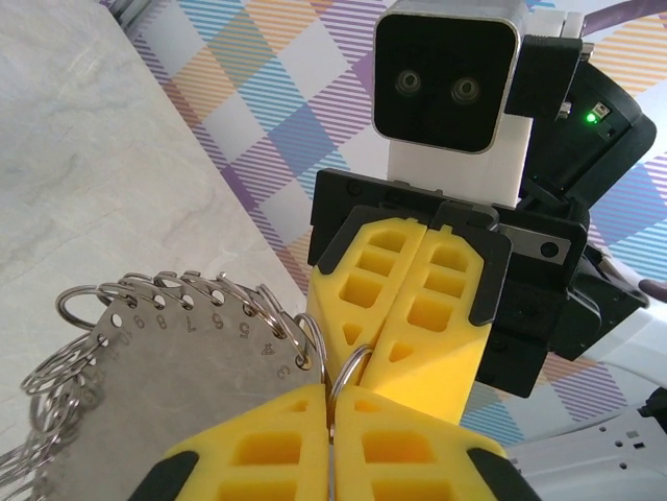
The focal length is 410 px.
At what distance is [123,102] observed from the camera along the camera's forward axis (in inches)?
21.08

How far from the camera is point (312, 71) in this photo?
644mm

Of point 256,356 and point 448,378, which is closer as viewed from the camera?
point 448,378

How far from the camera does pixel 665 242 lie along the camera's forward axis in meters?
0.56

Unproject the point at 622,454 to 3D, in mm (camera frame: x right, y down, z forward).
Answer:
(265, 182, 363)

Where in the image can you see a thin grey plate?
[199, 356]

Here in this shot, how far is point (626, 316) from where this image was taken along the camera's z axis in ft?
0.78

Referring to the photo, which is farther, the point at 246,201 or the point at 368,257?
the point at 246,201

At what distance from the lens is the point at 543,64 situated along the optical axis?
0.12 metres

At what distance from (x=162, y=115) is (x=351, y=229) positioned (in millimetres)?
563

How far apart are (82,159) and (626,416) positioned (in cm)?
59.7

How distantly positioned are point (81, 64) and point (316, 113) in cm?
32.8

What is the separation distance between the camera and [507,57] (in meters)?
0.11

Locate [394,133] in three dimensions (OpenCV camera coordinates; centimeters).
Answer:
(2.3, -4.1, 14.3)

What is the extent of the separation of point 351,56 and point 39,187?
1.510 feet

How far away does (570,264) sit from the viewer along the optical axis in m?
0.15

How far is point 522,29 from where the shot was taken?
0.371ft

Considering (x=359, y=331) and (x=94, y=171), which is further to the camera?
(x=94, y=171)
